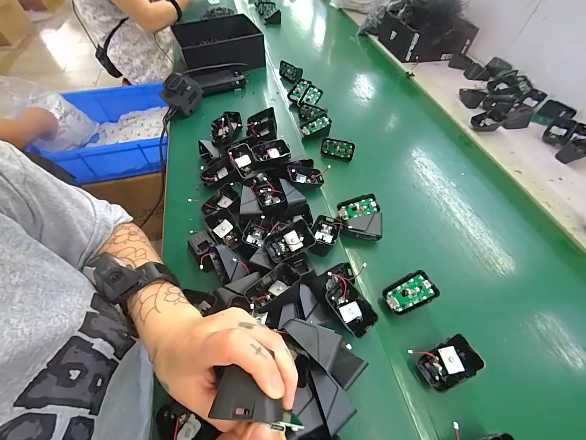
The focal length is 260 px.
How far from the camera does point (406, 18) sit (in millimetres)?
823

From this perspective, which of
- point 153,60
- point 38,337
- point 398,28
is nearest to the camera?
point 38,337

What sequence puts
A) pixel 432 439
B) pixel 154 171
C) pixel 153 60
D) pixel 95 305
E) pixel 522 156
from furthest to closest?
pixel 153 60
pixel 154 171
pixel 522 156
pixel 432 439
pixel 95 305

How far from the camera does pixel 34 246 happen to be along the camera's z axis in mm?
204

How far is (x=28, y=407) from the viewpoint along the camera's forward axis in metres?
0.169

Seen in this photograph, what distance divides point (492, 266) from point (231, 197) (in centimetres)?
45.5

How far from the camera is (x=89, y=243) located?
29.9 cm

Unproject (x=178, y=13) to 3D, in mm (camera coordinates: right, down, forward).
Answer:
(-447, -805, 1005)

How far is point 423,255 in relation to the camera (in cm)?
44.3

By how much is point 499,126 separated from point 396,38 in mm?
497

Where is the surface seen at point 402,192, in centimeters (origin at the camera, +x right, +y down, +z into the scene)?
(22.4, -5.5, 52.7)

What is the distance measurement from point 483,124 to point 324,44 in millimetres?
750

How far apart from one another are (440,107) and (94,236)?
0.854 metres

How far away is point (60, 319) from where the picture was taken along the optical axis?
18.8 cm

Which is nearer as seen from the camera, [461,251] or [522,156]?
[461,251]

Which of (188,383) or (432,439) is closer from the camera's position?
(188,383)

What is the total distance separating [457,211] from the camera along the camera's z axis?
491 mm

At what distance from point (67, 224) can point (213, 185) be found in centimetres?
26.2

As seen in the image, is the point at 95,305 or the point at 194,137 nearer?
the point at 95,305

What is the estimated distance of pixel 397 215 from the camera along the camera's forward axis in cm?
49.4

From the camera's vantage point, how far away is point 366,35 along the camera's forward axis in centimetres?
96.9

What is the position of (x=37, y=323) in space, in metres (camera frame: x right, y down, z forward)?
(-0.173, 0.070, 0.174)

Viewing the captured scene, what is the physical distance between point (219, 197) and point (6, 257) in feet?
1.014
